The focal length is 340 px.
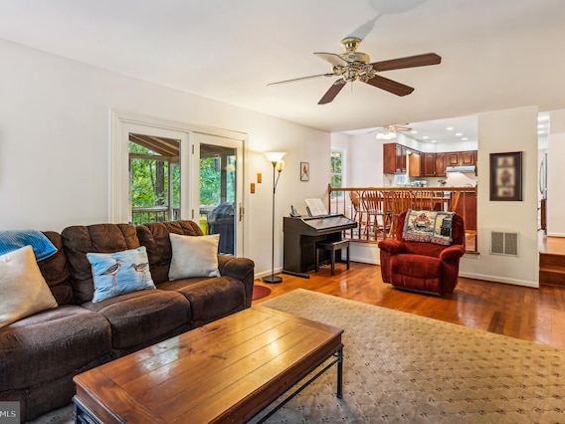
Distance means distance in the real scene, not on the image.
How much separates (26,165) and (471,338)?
3983mm

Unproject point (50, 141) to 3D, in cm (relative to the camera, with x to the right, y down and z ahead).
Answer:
(-197, -59, 282)

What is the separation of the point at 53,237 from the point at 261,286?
8.69 ft

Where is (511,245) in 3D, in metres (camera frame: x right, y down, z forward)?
(3.21, 0.47, 4.93)

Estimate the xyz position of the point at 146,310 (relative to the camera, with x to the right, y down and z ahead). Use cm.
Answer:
(-94, 68, 233)

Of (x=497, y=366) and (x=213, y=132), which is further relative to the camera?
(x=213, y=132)

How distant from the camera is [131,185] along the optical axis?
3464 mm

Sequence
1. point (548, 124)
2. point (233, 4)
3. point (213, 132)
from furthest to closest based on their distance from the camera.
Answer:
point (548, 124)
point (213, 132)
point (233, 4)

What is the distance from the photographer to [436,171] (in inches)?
417

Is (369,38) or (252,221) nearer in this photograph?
(369,38)

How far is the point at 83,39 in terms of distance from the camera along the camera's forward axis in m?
2.55

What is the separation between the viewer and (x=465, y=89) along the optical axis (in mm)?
3868

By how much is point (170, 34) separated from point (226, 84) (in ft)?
3.76

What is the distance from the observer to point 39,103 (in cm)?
275

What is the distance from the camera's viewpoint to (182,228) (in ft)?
11.3

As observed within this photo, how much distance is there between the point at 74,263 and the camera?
8.53 ft

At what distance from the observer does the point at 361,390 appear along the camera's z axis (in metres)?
2.18

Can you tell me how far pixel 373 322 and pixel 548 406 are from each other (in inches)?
56.7

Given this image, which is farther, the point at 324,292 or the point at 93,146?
the point at 324,292

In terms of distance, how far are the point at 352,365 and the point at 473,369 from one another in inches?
33.5

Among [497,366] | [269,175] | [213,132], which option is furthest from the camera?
[269,175]

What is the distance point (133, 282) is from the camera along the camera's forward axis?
105 inches

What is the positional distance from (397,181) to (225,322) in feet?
28.4
